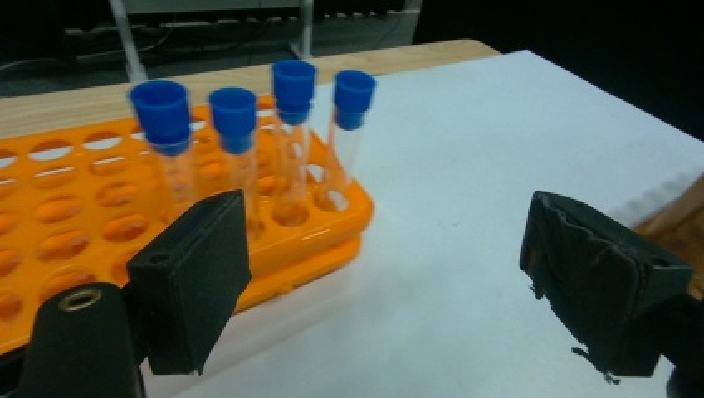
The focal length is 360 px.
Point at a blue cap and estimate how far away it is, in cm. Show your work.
Position in the image: (233, 100)
Opposite edges: (233, 88), (233, 153)
Apparent span = 153 - 88 = 65 px
Physical span: about 2.2 cm
Distance = focal length * physical span / apparent span = 360 * 2.2 / 65 = 12.2 cm
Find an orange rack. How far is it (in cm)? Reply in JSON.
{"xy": [83, 193], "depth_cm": 16.5}
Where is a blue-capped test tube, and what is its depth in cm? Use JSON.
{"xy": [356, 85], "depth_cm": 13.6}
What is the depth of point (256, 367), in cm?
16.7
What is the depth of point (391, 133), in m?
0.32
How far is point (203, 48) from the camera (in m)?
1.74
